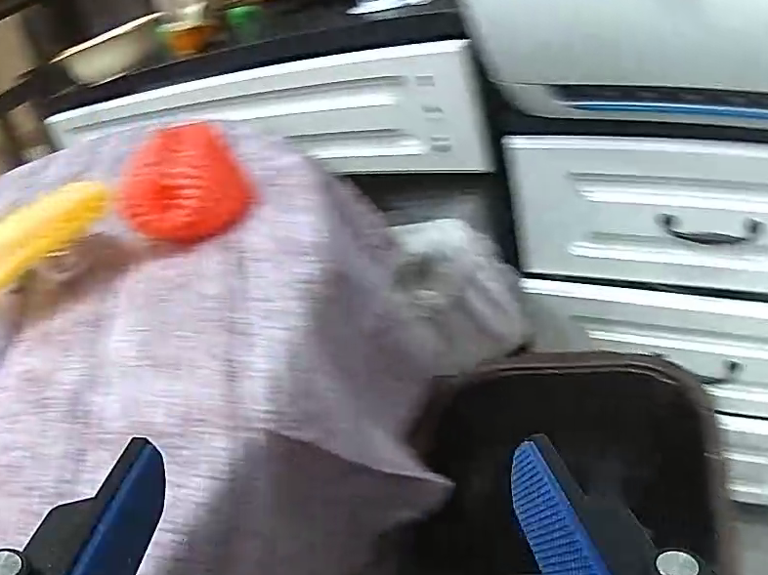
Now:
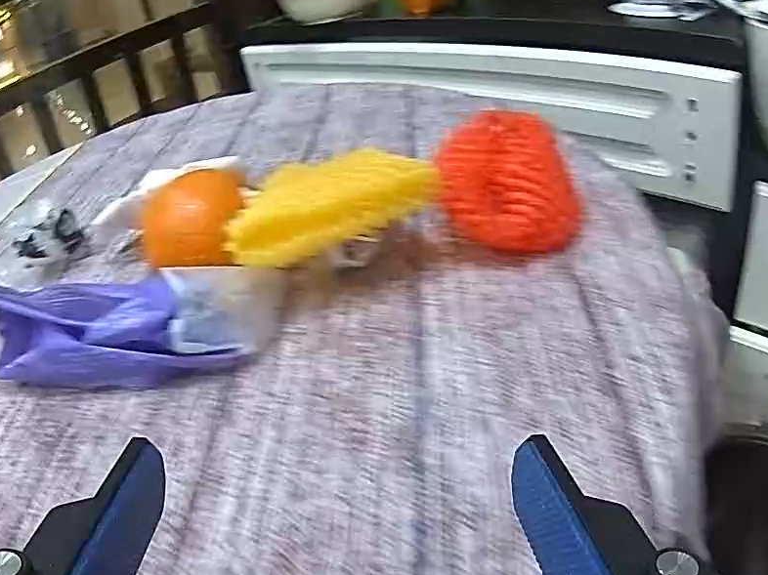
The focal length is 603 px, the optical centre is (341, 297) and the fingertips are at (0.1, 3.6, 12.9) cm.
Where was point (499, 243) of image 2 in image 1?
[170, 235]
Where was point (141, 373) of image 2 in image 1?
out of view
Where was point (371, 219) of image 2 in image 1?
[58, 236]
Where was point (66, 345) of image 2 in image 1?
out of view
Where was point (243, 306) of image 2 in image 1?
out of view
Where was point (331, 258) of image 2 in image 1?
[46, 275]
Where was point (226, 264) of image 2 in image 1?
out of view
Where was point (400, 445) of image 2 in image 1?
[69, 402]
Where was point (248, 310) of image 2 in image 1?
out of view
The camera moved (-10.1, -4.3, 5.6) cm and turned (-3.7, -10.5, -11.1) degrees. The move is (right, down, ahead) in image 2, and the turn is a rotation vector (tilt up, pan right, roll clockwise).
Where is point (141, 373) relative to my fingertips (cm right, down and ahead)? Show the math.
In image 1: out of view, so can't triangulate
Depth ≈ 26.1 cm
Right of the camera ≈ -9.1 cm
Down from the camera ≈ 3.5 cm
Offset = (right, down, depth) - fingertips = (-9.1, 3.5, 26.1) - (0.1, 3.6, 12.9) = (-9.2, -0.1, 13.2) cm
Would the fingertips close on that exact spot? no
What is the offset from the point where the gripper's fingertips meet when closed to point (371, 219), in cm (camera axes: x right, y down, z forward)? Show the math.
In image 1: (58, 236)
Lens distortion: too large to triangulate
Depth ≈ 26.6 cm
Right of the camera = (x - centre x) · depth / focal length = (371 - 341) · 26.6 / 603 = 1.3 cm
Down from the camera = (y - centre y) · depth / focal length = (219 - 297) · 26.6 / 603 = -3.4 cm
Offset = (right, down, depth) - fingertips = (1.3, -3.4, 26.6) - (0.1, 3.6, 12.9) = (1.2, -7.0, 13.7) cm
Would the fingertips close on that exact spot? no
